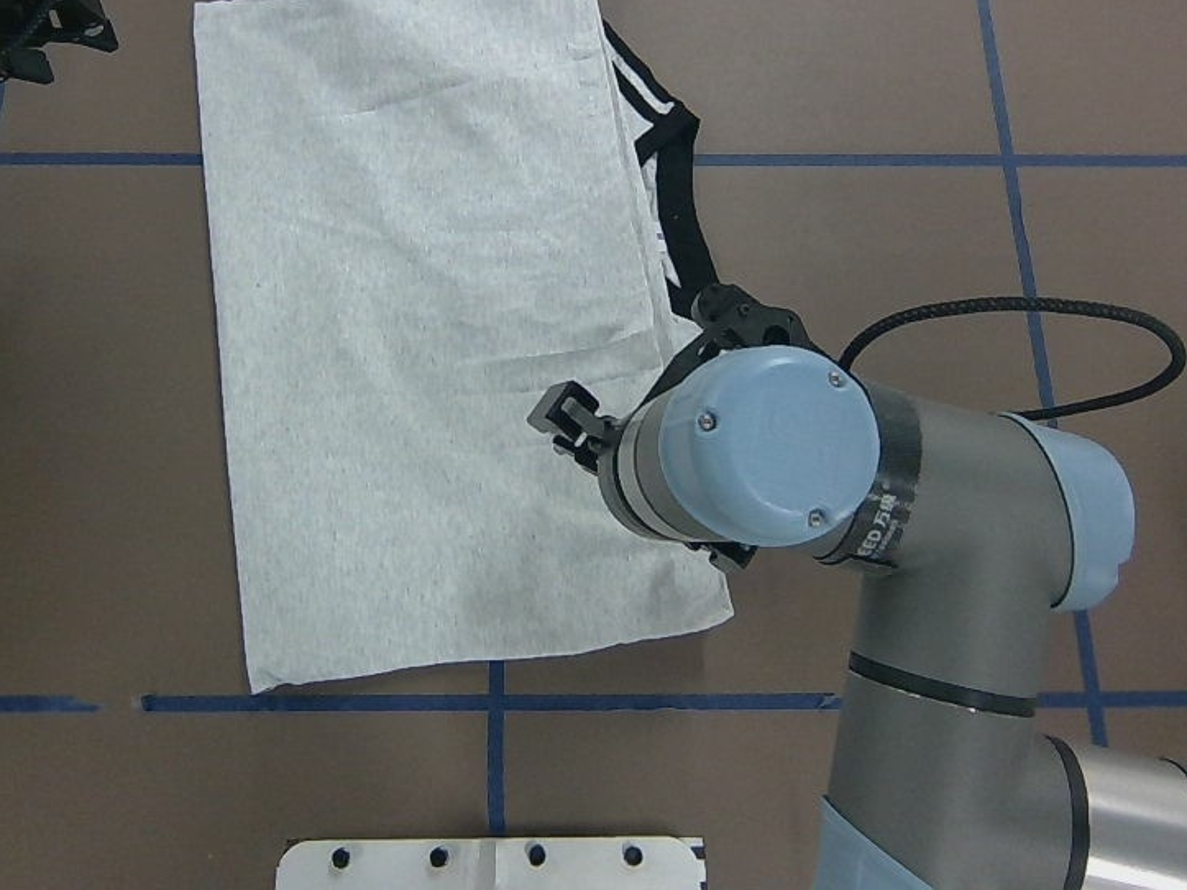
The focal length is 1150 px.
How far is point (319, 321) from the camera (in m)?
0.848
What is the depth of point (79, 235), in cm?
87.0
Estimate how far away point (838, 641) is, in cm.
77.3
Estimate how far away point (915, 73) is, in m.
0.932
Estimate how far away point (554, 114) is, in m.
0.903
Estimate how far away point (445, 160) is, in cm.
89.3
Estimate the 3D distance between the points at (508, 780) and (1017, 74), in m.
0.669
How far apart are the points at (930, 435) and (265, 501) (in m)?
0.481
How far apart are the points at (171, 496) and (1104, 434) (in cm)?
66.4
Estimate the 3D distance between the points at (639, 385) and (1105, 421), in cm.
33.7
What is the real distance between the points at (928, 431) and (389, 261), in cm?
48.3
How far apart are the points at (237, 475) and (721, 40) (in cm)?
51.1
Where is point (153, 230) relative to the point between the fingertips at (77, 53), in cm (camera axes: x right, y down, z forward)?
0.6, 10.7, 13.2
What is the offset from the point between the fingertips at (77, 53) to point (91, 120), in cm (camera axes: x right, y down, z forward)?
-5.3, 1.9, 16.1
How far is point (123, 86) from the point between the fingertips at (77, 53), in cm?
18.2
